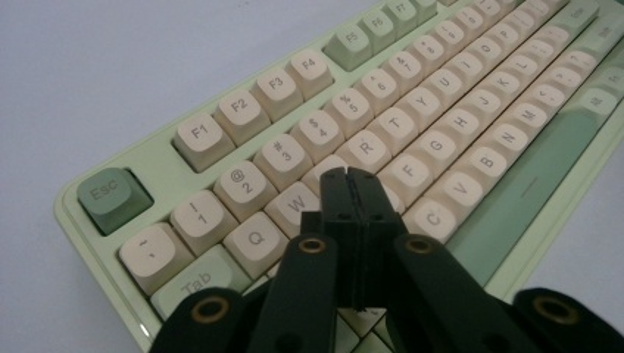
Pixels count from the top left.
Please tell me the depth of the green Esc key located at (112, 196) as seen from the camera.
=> Its depth is about 10.8 centimeters.
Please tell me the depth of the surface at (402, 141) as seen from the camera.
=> Its depth is about 13.6 centimeters.
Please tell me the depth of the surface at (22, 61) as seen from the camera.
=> Its depth is about 19.0 centimeters.
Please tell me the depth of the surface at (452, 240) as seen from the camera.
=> Its depth is about 11.9 centimeters.
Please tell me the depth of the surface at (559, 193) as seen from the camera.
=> Its depth is about 13.4 centimeters.
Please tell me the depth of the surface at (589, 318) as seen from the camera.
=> Its depth is about 5.4 centimeters.
